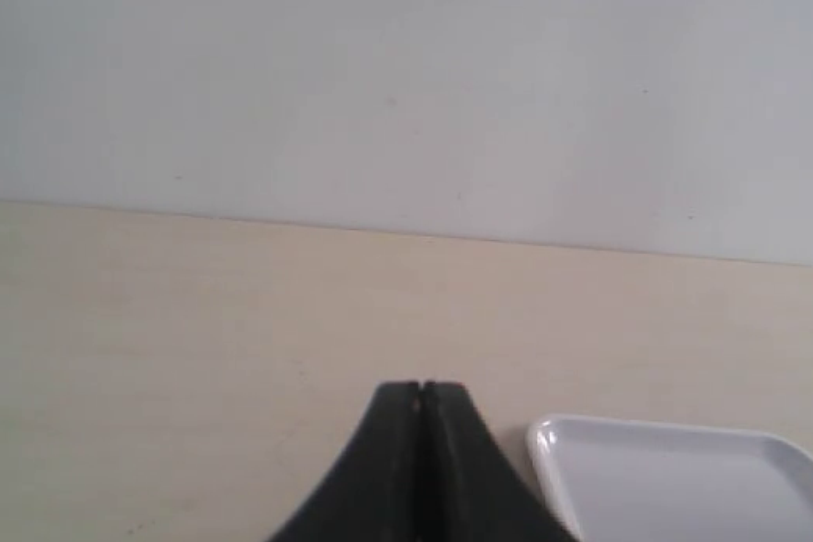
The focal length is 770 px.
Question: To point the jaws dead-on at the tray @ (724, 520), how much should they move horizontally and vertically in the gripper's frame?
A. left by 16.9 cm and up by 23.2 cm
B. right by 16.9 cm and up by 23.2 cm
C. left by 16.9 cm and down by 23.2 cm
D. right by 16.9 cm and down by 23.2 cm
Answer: D

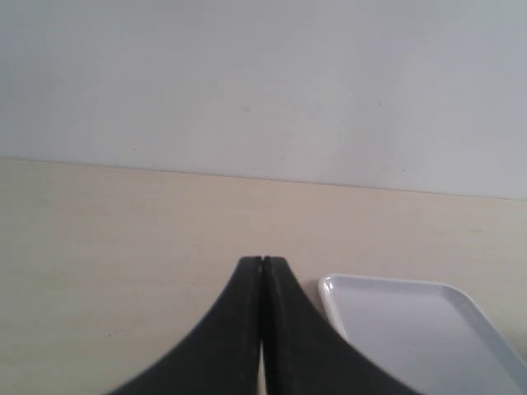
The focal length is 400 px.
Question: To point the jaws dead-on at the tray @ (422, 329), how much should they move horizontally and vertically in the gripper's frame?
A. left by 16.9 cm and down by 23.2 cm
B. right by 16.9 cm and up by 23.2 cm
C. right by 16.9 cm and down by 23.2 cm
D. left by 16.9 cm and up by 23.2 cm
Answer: C

